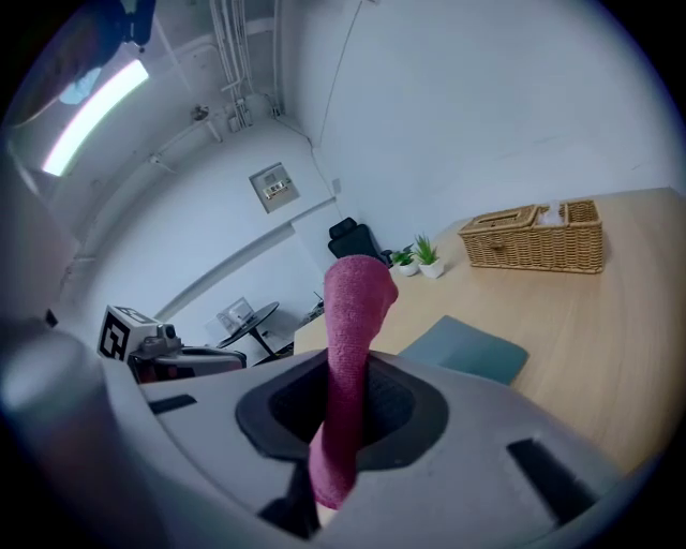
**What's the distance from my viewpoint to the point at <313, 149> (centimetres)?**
193.2

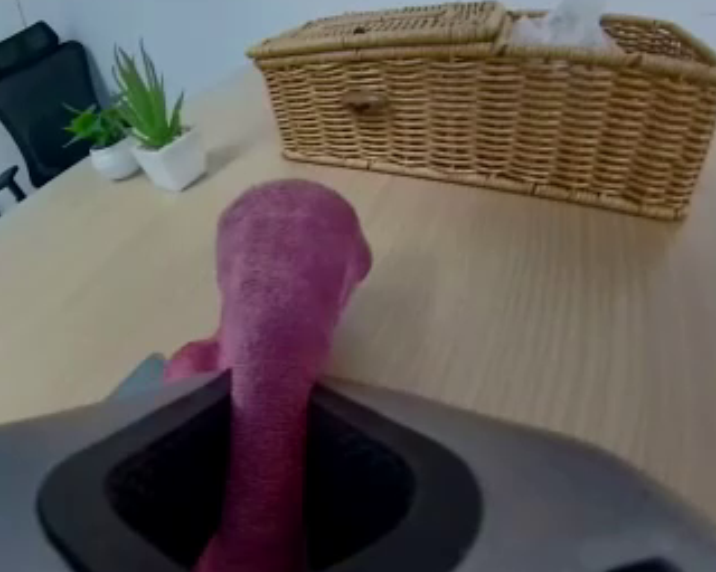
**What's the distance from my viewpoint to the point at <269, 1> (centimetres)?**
61.6

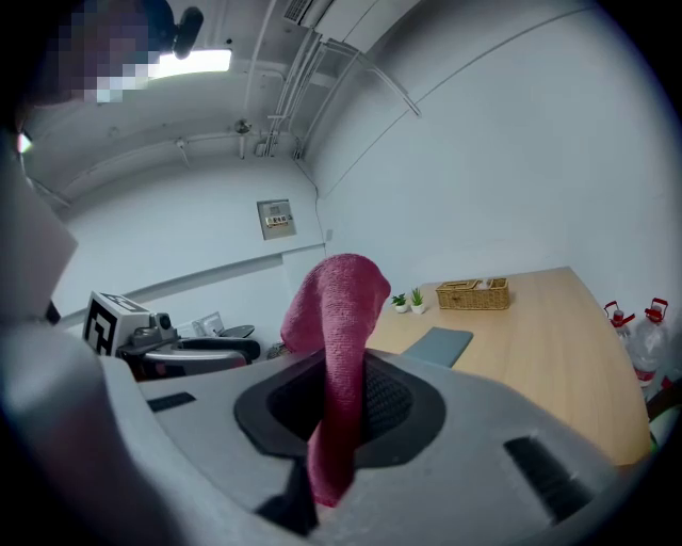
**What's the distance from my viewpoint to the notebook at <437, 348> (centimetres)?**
41.2

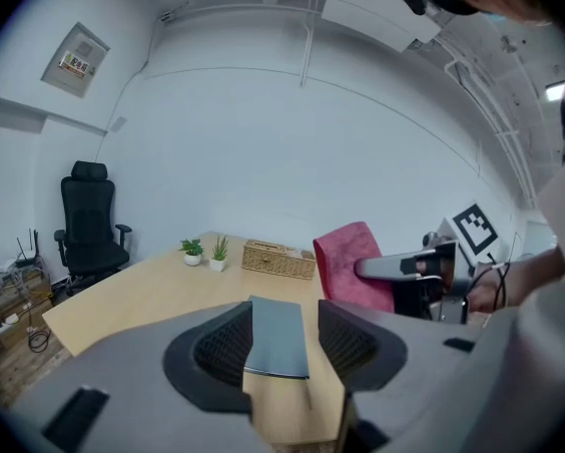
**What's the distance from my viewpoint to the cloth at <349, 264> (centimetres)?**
19.8

